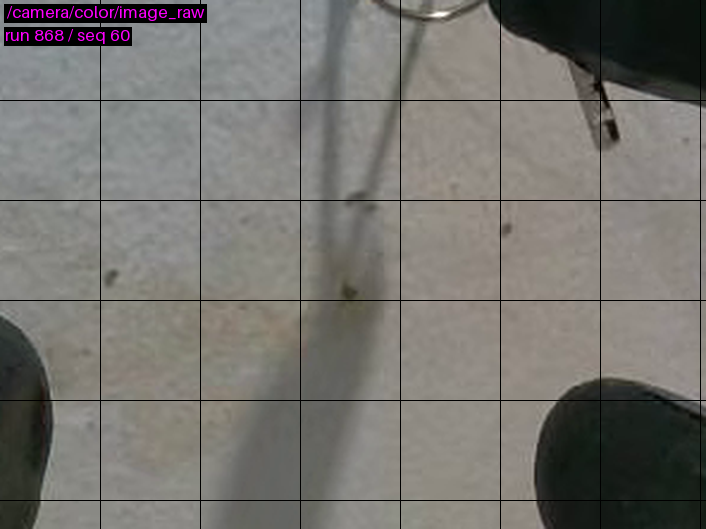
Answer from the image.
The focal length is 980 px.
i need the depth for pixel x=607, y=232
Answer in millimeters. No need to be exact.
Approx. 328 millimeters
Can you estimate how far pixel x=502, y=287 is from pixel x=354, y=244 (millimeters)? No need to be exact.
Approx. 57 millimeters
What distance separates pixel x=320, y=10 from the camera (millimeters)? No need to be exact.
Approx. 251 millimeters
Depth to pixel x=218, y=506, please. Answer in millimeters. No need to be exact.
Approx. 276 millimeters
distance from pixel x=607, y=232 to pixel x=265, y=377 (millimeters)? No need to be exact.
Approx. 126 millimeters
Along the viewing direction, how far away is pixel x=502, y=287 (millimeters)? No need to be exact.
Approx. 309 millimeters
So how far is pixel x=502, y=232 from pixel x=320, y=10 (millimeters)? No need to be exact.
Approx. 92 millimeters
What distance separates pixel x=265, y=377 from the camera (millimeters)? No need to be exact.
Approx. 273 millimeters
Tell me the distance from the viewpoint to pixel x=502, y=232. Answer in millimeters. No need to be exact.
Approx. 303 millimeters
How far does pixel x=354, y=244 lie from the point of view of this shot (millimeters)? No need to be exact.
Approx. 276 millimeters
